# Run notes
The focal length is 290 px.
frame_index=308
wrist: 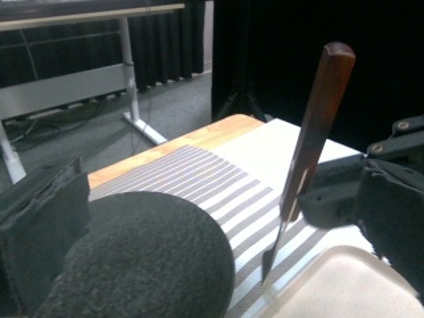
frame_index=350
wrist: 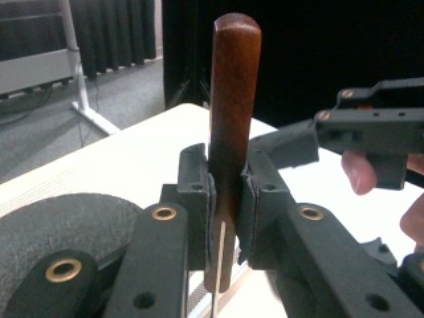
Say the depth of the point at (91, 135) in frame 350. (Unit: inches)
The depth at the point at (91, 135) in frame 350 is 61.9 inches.

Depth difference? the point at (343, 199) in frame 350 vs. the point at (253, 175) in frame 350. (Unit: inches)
Behind the point at (253, 175) in frame 350, at a greater camera distance, sits the point at (343, 199) in frame 350, by 12.2 inches.

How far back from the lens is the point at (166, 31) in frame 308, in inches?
The depth at the point at (166, 31) in frame 308 is 89.0 inches.

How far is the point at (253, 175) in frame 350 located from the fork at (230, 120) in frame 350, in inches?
The fork at (230, 120) in frame 350 lies at a distance from the point at (253, 175) in frame 350 of about 0.7 inches.

